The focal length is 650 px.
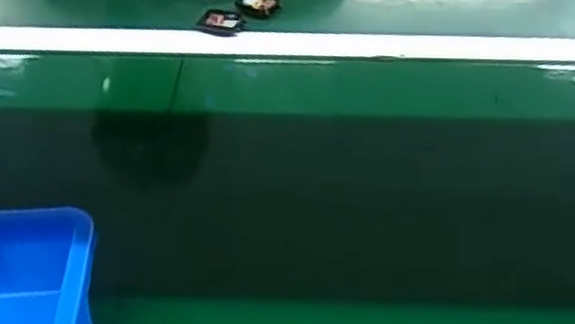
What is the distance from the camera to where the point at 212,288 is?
3.547ft

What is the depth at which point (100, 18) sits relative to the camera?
762 mm

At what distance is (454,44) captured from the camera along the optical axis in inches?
27.36

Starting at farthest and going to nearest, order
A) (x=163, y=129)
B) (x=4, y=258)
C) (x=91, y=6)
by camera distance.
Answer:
(x=163, y=129) → (x=91, y=6) → (x=4, y=258)

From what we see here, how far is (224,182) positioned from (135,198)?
6.09 inches

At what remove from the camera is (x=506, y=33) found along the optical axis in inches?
28.20

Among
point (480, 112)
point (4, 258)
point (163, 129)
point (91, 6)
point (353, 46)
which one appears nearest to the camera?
point (4, 258)

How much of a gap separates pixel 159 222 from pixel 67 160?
0.619ft

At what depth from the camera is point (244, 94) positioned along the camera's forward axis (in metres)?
0.63

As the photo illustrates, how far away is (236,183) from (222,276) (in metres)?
0.16

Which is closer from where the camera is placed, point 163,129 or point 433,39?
point 433,39

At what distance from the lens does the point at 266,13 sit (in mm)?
716

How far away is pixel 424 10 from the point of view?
2.448ft

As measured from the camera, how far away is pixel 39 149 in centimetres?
93.4

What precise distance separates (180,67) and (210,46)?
0.05m

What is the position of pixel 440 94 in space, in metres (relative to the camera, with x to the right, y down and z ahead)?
(0.148, -0.065, 0.633)

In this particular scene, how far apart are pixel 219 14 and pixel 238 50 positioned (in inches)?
2.29

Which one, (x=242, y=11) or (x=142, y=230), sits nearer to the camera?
(x=242, y=11)

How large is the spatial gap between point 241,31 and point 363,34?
5.21 inches

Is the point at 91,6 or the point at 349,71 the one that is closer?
the point at 349,71

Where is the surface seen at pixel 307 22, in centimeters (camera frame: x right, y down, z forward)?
(2.1, -15.2, 71.6)

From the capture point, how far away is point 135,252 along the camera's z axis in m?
1.05

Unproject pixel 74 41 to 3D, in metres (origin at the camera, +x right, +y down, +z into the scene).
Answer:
(-0.221, -0.125, 0.678)
